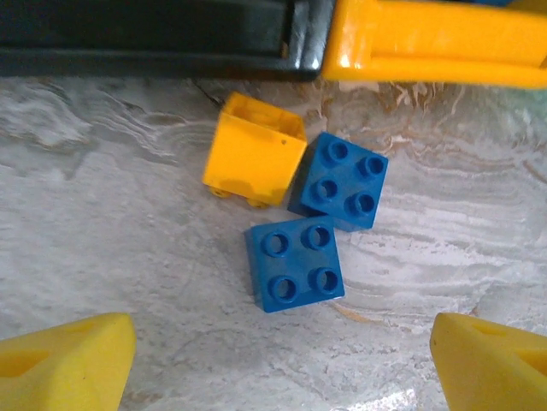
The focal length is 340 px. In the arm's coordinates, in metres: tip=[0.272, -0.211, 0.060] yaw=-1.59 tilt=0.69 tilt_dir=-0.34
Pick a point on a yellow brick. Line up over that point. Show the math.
Yellow brick: pixel (254, 160)
Where the gripper would land: (253, 313)
Error right in the image ≈ -0.005 m
Error up in the image ≈ 0.056 m
Image right, in the arm's axes = (cos(yaw), sin(yaw)) = (cos(-1.59), sin(-1.59)) = (-0.019, -1.000)
Image up, in the arm's axes = (-sin(yaw), cos(yaw)) = (1.000, -0.019)
Move = error right · image right + error up · image up = -0.005 · (-0.019, -1.000) + 0.056 · (1.000, -0.019) = (0.056, 0.004) m
Goal = tip + move = (0.272, -0.211) + (0.056, 0.004) = (0.328, -0.207) m
Length of the move = √(0.056² + 0.004²) = 0.056 m
Already lined up (within 0.02 m)? 0.056 ≥ 0.02, so no
